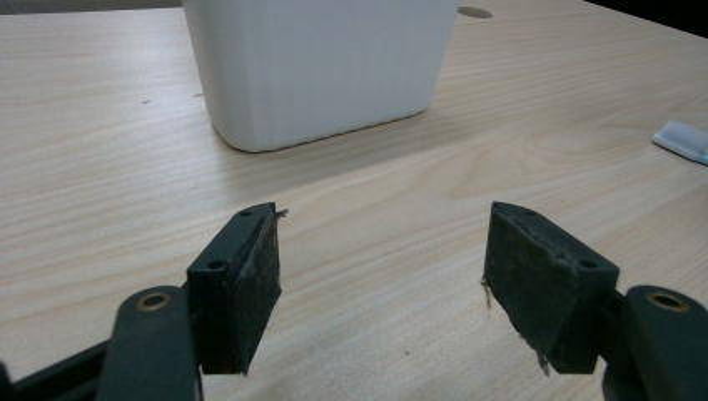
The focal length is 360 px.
Straight-line distance, the white rectangular bin at (318, 67) to the point at (576, 333)? Tell me briefly.
Around 6 inches, point to point.
How much distance separates the camera from the point at (448, 69)? Tell me briefly.
The point at (448, 69) sits about 12 inches away.
What is the Euclidean distance between the point at (152, 209) and the point at (214, 304)? Tell me briefly.
I get 5 inches.
What is the distance between the camera and the white rectangular bin at (318, 67)? Tell me briefly.
I'd say 7 inches.
I need to know which of the point at (388, 25) and the point at (214, 304) is farther from the camera. Tell me briefly.
That's the point at (388, 25).
Estimate how far from the lens the point at (403, 119) is. Tell me briefly.
10 inches.
